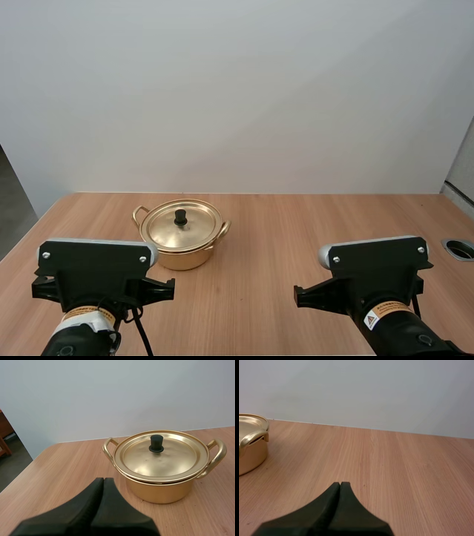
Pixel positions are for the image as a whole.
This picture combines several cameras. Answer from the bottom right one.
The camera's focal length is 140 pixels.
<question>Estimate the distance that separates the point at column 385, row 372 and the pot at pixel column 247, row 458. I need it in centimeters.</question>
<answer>roughly 38.1 cm</answer>
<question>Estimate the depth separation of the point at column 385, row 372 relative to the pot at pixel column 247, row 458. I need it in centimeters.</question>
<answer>roughly 12.3 cm</answer>
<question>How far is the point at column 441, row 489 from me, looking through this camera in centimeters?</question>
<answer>roughly 28.6 cm</answer>
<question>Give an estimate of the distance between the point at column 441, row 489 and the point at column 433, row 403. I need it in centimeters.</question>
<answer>roughly 26.4 cm</answer>
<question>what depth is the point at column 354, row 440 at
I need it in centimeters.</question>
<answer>roughly 42.0 cm</answer>
